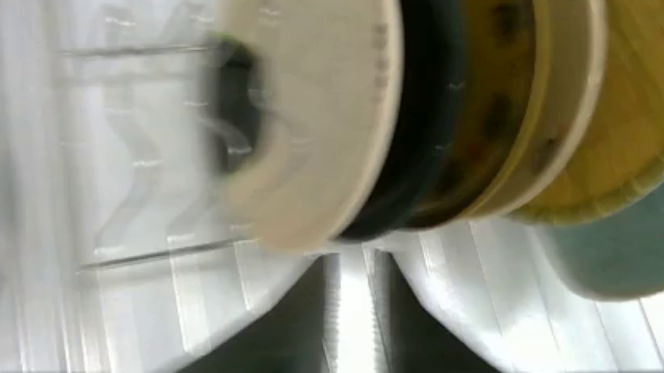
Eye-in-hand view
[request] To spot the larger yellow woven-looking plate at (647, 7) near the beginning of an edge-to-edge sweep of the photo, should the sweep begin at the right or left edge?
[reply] Right
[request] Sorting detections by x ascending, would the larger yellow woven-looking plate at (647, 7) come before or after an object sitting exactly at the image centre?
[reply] After
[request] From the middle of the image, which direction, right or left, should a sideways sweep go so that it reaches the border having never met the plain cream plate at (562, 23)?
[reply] Left
